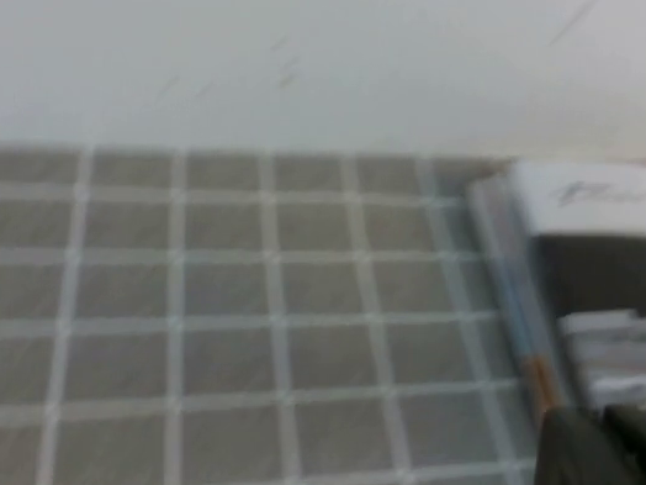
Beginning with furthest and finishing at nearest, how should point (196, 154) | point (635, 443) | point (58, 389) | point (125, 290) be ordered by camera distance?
1. point (196, 154)
2. point (125, 290)
3. point (58, 389)
4. point (635, 443)

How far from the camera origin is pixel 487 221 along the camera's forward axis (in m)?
0.449

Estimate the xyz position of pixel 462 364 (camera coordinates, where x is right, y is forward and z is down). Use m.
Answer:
(0.073, 0.391, 0.064)

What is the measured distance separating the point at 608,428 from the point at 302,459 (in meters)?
0.249

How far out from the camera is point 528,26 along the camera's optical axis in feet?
1.335

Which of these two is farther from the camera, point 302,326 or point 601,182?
point 601,182

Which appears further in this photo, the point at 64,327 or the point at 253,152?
the point at 253,152

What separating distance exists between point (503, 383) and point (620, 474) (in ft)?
1.005

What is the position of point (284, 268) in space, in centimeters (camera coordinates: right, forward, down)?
(-2.2, 41.8, 1.5)

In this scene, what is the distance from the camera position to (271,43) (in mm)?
397

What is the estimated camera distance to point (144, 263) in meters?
0.402

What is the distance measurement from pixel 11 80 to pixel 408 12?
208mm

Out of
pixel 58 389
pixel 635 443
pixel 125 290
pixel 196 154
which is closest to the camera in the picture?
pixel 635 443

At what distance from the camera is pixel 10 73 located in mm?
385

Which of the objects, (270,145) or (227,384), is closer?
(227,384)

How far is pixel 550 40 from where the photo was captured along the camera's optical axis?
417mm

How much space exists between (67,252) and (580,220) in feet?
0.951

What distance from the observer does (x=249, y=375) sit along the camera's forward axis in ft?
1.188

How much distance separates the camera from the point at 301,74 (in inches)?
16.19

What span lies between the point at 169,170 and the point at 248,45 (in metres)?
0.100

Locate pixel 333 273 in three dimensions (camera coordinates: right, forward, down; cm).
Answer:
(0.6, 42.3, 1.8)

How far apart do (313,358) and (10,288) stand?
6.20 inches

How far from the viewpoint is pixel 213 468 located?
1.062 feet
